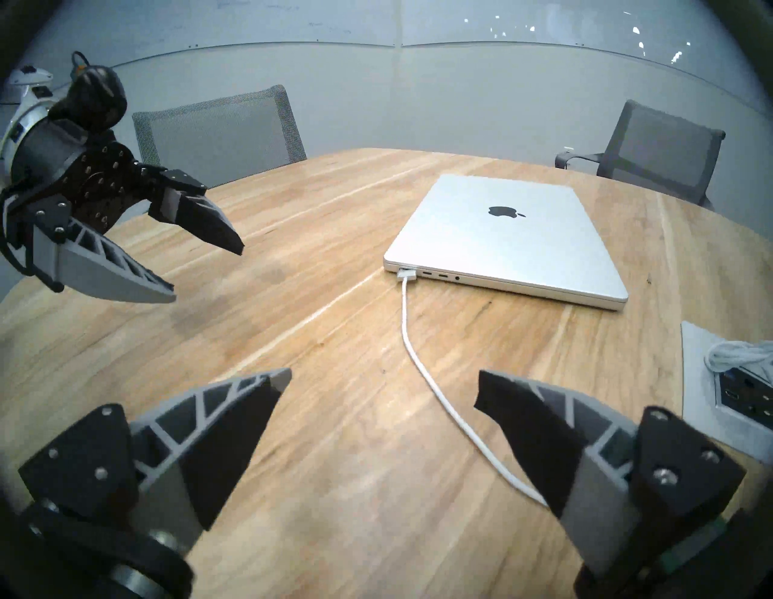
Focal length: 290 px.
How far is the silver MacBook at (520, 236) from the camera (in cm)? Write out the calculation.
Actual size ~ 21.8 cm
Opposite edges: (410, 217), (607, 251)
Size in the image = sqrt((607 - 410)**2 + (251 - 217)**2) = 200 px
Depth = focal length * actual size / size in the image = 290 * 21.8 / 200 = 31.6 cm
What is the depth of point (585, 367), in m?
0.187
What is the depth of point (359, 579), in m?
0.105
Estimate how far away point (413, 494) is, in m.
0.134
